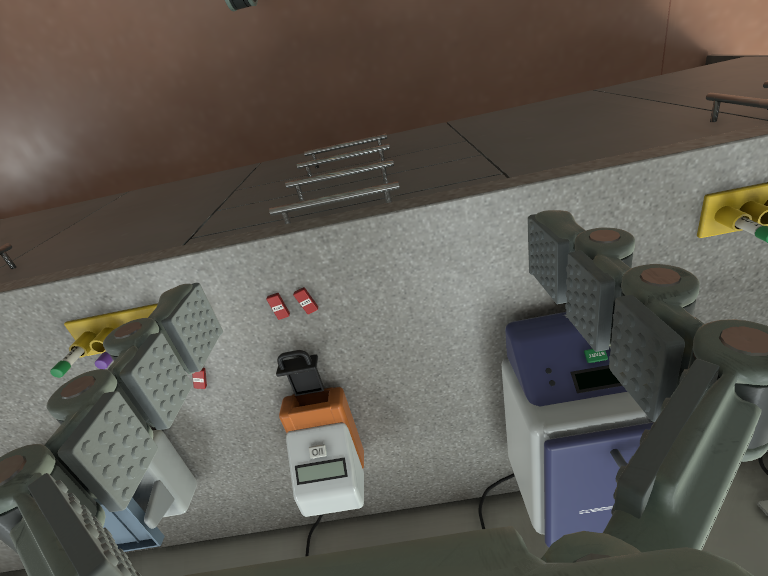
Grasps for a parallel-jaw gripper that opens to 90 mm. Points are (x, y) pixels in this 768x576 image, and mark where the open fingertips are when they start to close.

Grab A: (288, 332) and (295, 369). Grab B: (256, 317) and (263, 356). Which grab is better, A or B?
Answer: A

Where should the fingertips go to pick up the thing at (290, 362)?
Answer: [[267, 344], [326, 346]]

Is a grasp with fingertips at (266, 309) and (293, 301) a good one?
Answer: Yes

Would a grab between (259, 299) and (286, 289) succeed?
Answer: Yes

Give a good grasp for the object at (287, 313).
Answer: [[265, 308], [291, 300]]

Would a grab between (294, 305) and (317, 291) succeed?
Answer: Yes

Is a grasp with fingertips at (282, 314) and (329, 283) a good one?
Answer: No

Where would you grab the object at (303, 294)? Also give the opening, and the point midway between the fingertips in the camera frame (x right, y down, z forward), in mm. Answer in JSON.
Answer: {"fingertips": [[294, 305], [318, 293]], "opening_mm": 40, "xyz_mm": [-108, 16, 575]}

